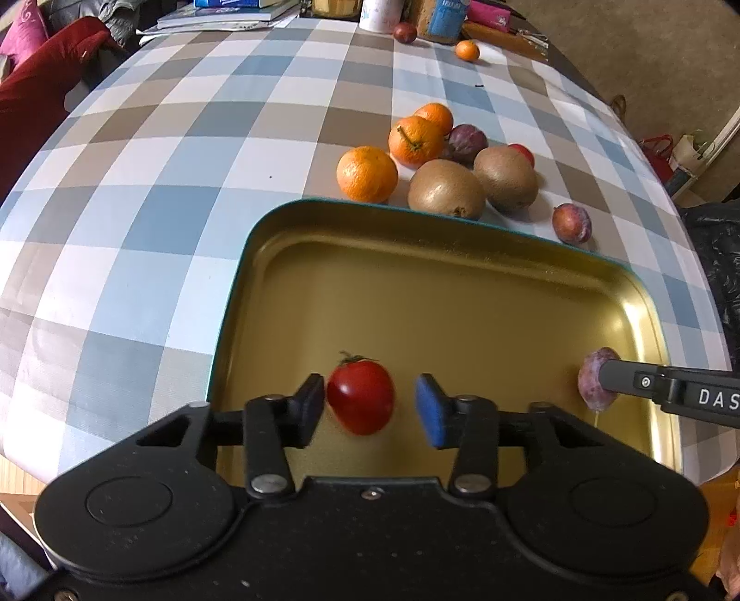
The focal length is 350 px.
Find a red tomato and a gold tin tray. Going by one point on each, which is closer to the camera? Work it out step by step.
Red tomato: at (360, 393), depth ~ 14.5 cm
Gold tin tray: at (502, 314), depth ~ 22.1 cm
Depths: 14.5 < 22.1
Closer: red tomato
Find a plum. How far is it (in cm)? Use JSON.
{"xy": [595, 395], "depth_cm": 17.5}
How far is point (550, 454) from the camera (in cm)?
6.6
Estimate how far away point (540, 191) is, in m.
0.30
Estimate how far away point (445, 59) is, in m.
0.41
